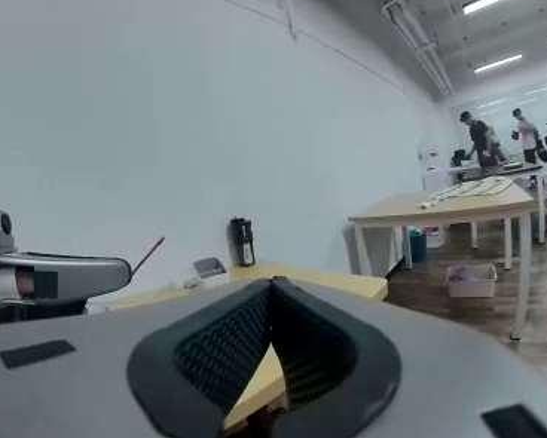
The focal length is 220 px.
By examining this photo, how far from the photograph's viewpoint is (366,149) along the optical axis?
5.658 feet

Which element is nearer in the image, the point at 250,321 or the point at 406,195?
the point at 250,321

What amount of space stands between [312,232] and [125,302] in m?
0.939

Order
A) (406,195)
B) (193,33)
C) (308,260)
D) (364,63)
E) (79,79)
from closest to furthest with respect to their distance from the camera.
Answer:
(79,79), (193,33), (308,260), (406,195), (364,63)

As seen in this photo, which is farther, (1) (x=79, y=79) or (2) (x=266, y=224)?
(2) (x=266, y=224)

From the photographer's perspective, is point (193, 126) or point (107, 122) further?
point (193, 126)

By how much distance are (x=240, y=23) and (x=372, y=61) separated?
1.895 m

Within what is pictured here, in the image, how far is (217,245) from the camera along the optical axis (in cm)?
89.9

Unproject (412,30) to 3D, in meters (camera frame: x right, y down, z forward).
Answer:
(1.856, -2.355, 1.987)

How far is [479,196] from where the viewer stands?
1014 millimetres

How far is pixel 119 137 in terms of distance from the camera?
648 mm

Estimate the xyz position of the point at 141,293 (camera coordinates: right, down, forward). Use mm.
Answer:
(-440, 266, 710)

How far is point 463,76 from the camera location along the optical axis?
11.773 ft

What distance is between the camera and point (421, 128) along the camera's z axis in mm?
3101

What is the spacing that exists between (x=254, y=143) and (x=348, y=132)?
0.903 m

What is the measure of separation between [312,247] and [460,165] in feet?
16.704

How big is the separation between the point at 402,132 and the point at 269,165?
2211mm

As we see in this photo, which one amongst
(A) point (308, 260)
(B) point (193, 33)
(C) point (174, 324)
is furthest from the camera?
(A) point (308, 260)

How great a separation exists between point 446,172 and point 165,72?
3646mm

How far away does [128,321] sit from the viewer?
2.76 inches

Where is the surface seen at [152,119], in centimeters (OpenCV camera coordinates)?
(-45.3, -35.1, 71.4)

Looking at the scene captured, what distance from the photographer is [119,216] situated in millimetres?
667

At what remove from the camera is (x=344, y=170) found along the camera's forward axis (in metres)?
1.492
